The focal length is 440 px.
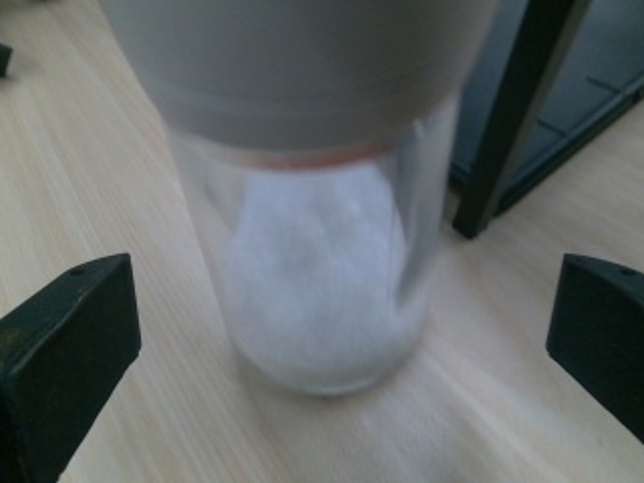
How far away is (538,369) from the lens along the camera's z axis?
0.463 ft

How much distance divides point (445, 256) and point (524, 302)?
0.031 metres

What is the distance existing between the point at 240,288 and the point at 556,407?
0.335ft

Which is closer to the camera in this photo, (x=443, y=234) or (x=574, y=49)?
(x=443, y=234)

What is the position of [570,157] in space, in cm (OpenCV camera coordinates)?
(10.3, -3.5, 18.5)

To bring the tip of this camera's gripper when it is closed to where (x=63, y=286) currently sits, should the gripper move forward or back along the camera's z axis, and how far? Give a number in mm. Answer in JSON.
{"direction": "back", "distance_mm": 39}

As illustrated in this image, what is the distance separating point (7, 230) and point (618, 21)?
0.307 metres

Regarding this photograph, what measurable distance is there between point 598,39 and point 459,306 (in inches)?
6.47

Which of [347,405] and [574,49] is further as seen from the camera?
[574,49]

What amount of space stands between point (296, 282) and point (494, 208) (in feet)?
0.287

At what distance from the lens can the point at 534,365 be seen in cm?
14.2

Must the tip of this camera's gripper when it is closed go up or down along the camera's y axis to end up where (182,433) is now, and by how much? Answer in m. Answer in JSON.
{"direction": "down", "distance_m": 0.053}

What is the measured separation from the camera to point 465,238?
0.168 metres

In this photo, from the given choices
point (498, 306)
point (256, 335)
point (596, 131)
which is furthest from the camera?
point (596, 131)

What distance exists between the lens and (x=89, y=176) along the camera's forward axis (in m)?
0.191

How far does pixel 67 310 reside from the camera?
6.8 cm

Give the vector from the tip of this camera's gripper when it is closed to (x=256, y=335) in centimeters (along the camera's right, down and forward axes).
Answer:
(-2.2, 2.0, 1.1)

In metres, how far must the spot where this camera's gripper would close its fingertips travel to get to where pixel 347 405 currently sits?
0.052

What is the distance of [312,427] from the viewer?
13.4 cm

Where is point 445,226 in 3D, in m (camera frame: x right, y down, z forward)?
(0.047, -0.006, 0.171)

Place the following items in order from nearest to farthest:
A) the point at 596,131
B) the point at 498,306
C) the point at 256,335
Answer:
the point at 256,335 → the point at 498,306 → the point at 596,131

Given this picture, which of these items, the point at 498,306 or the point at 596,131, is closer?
the point at 498,306

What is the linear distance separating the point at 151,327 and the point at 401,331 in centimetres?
8.7

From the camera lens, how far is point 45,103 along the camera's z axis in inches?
8.69

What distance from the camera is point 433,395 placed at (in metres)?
0.138

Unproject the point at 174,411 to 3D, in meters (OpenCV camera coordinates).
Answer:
(-0.047, 0.055, 0.138)

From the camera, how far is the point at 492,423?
13.3cm
